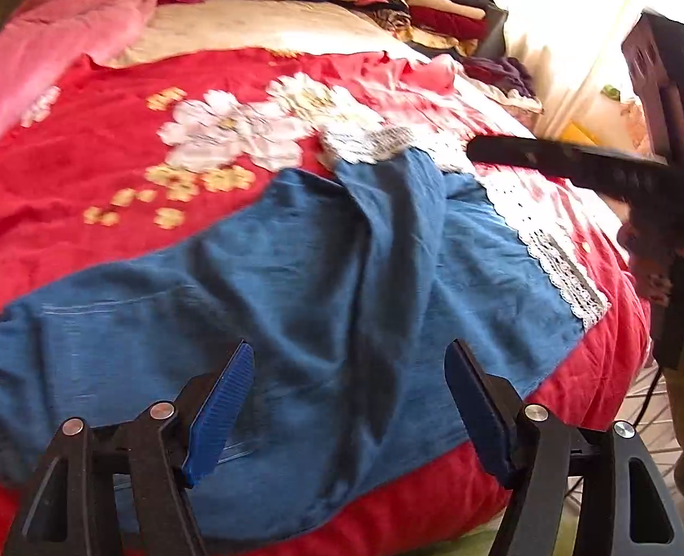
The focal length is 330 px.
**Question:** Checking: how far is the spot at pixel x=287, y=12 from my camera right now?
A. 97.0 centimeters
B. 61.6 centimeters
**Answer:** A

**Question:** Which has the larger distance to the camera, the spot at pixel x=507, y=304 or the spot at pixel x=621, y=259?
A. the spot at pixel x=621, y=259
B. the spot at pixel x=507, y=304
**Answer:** A

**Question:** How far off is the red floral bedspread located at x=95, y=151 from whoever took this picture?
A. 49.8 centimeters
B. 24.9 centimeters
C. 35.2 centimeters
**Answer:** B

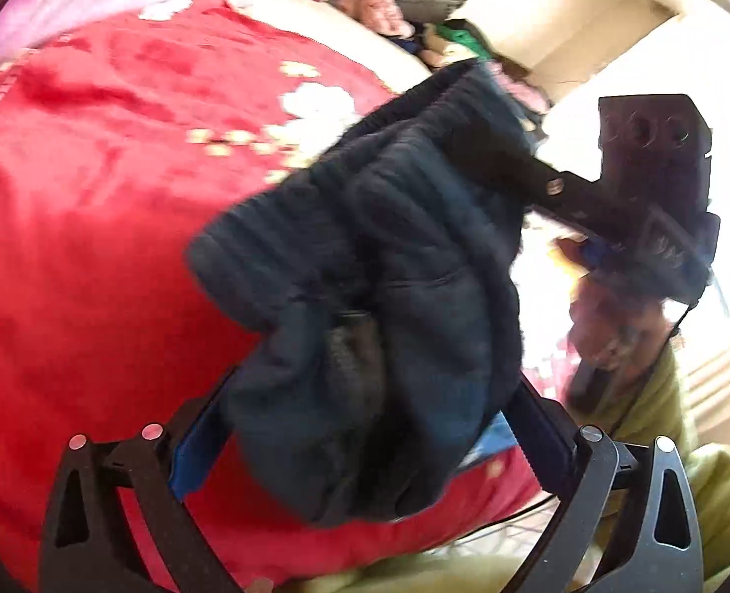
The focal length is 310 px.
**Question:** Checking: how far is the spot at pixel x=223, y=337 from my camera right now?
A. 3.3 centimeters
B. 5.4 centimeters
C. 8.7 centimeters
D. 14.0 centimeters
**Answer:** D

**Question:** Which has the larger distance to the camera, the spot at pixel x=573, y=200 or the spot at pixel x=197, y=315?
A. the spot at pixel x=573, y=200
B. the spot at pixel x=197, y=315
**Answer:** B

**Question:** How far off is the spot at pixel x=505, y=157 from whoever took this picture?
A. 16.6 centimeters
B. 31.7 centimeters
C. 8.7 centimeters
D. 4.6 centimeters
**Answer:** C

